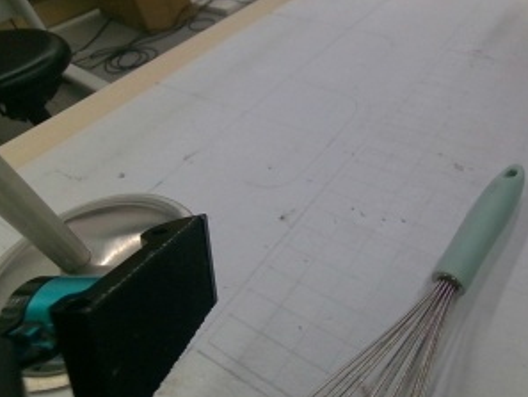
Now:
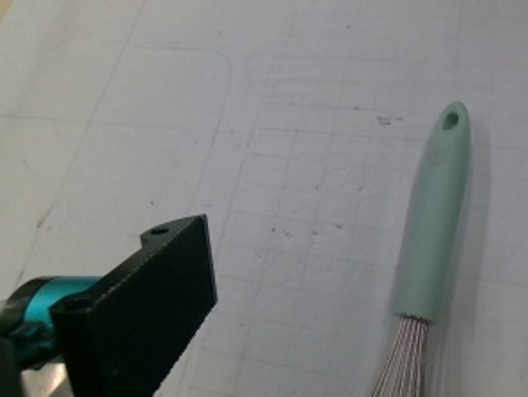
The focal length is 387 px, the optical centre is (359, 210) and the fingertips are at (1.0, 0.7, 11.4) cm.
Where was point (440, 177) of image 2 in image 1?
[493, 199]
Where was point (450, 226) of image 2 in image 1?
[493, 233]
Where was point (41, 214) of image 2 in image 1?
[190, 152]
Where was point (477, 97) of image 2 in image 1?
out of view
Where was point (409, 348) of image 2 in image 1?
[436, 301]
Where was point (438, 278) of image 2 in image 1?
[474, 260]
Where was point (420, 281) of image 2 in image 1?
[460, 254]
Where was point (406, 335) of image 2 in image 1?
[436, 292]
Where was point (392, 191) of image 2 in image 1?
[451, 210]
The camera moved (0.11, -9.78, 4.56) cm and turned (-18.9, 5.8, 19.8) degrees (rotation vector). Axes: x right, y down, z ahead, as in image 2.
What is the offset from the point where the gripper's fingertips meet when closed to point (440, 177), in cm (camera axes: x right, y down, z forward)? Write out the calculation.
Match in image 1: (493, 199)
Lens distortion: small
Corrected for the turn = (493, 199) rotated by (18.9, -5.8, -19.8) degrees = (425, 28)
Parallax in y = 28 − 177 = -149 px
Pixels from centre = 28 − 210 = -182 px
Depth = (focal length × move down − pixels from centre × move ahead) ÷ parallax = (387 × (-9.78) − (-182) × 4.56) ÷ (-149) = (-3784.86 − (-829.92)) ÷ (-149) = -2954.94 ÷ (-149) = 19.8 cm
Right of the camera = (x − centre x) × depth ÷ focal length = (440 − 359) × 19.8 ÷ 387 = 4.1 cm
Down from the camera = (y − centre y) × depth ÷ focal length = (177 − 210) × 19.8 ÷ 387 = -1.7 cm
Offset = (right, down, depth) − fingertips = (4.1, -1.7, 19.8) − (1.0, 0.7, 11.4) = (3.1, -2.4, 8.4) cm
Between the fingers? no
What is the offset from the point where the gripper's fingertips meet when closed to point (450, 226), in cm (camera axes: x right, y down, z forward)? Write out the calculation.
Match in image 1: (493, 233)
Lens distortion: small
Corrected for the turn = (493, 233) rotated by (18.9, -5.8, -19.8) degrees = (434, 64)
Parallax in y = 64 − 226 = -162 px
Pixels from centre = 64 − 210 = -146 px
Depth = (focal length × move down − pixels from centre × move ahead) ÷ parallax = (387 × (-9.78) − (-146) × 4.56) ÷ (-162) = (-3784.86 − (-665.76)) ÷ (-162) = -3119.1 ÷ (-162) = 19.3 cm
Right of the camera = (x − centre x) × depth ÷ focal length = (450 − 359) × 19.3 ÷ 387 = 4.5 cm
Down from the camera = (y − centre y) × depth ÷ focal length = (226 − 210) × 19.3 ÷ 387 = 0.8 cm
Offset = (right, down, depth) − fingertips = (4.5, 0.8, 19.3) − (1.0, 0.7, 11.4) = (3.5, 0.1, 7.9) cm
Between the fingers? no
